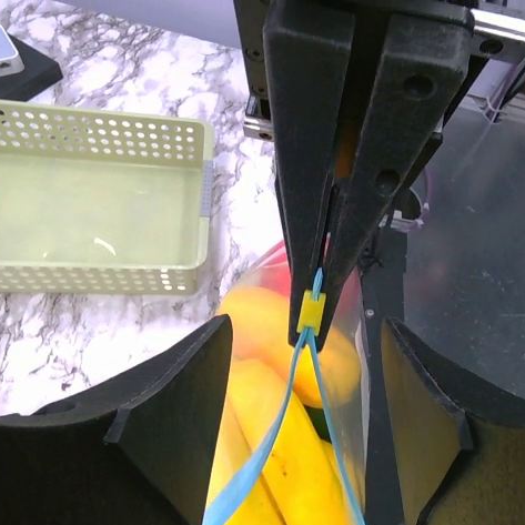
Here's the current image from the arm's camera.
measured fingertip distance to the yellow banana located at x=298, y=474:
4.4 in
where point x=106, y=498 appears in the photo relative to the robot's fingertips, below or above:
below
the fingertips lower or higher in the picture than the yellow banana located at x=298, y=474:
higher
